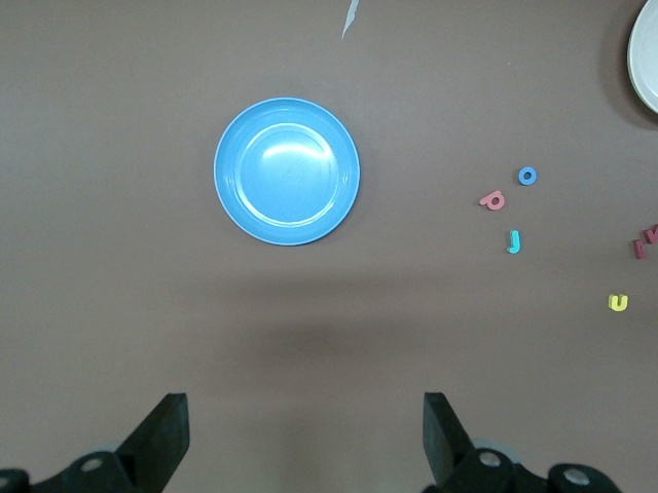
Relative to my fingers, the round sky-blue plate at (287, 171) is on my left.
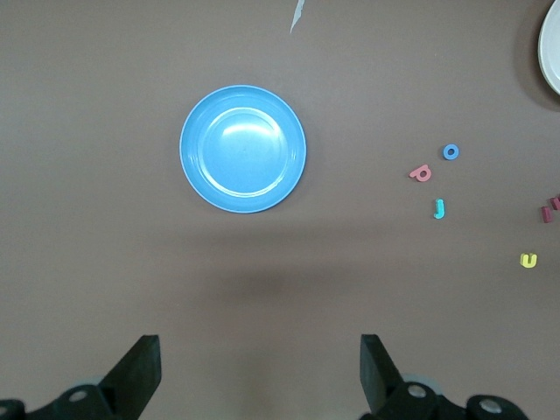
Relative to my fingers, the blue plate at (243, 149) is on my left.
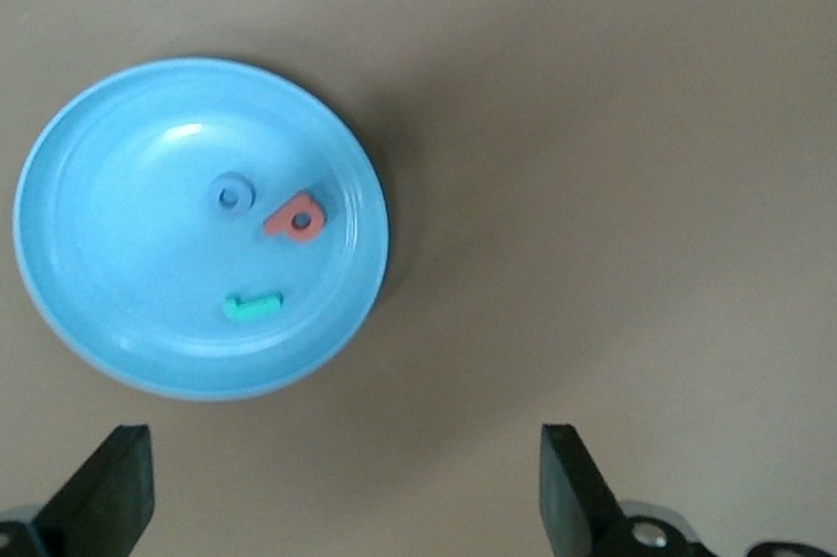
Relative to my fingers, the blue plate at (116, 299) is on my left.
